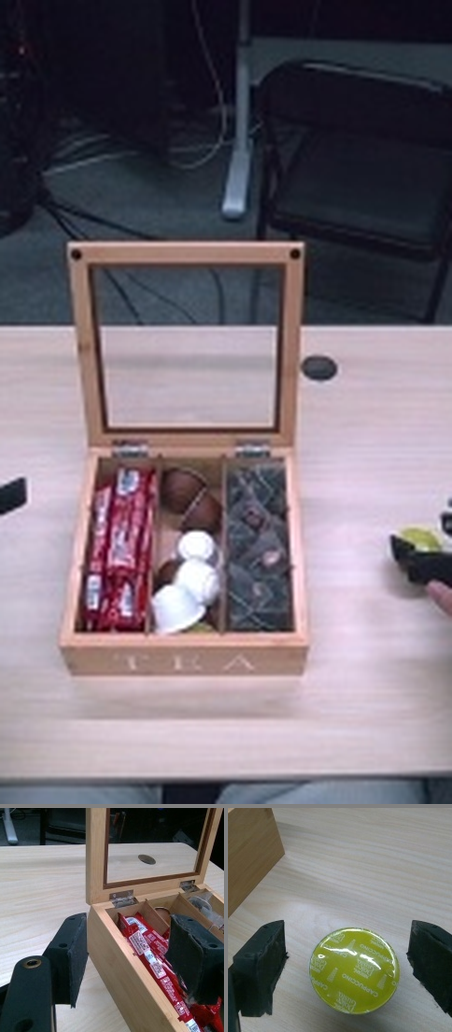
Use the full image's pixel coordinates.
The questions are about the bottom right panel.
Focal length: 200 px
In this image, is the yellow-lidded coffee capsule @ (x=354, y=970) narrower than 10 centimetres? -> yes
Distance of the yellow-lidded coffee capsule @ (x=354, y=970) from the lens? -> 11.7 centimetres.
